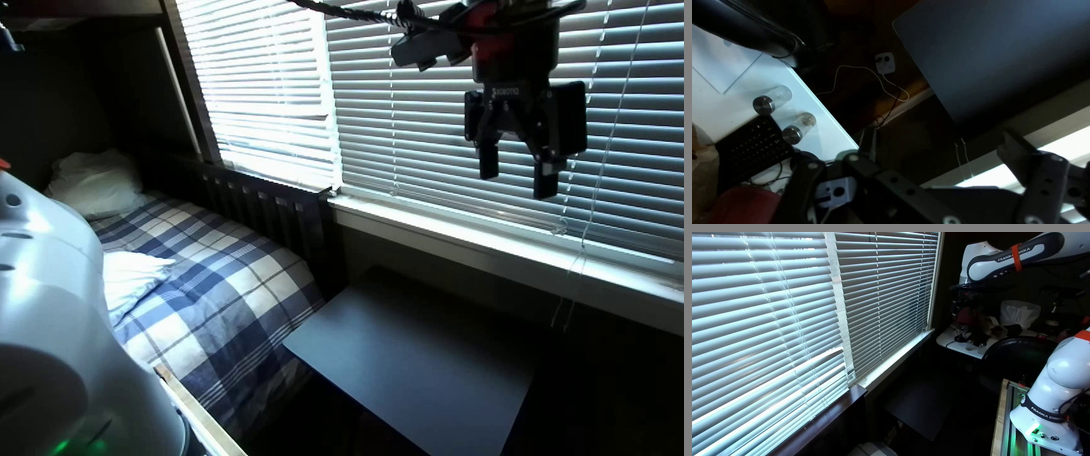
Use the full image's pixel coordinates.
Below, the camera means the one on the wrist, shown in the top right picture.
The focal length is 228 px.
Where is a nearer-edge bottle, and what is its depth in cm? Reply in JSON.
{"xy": [803, 122], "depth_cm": 56.1}
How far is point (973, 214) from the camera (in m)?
0.08
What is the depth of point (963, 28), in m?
0.54
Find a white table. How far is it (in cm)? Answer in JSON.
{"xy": [829, 124], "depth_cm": 60.4}
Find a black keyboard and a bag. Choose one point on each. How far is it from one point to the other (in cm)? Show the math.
Black keyboard: pixel (754, 149), depth ≈ 64.6 cm
Bag: pixel (704, 173), depth ≈ 60.9 cm
Offset in the image plane ≈ 12.6 cm
Depth offset = 64.6 − 60.9 = 3.7 cm
Straight-line distance = √(offset in the image plane² + depth offset²) = √(12.6² + 3.7²) = 13.1 cm
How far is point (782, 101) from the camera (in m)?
0.55
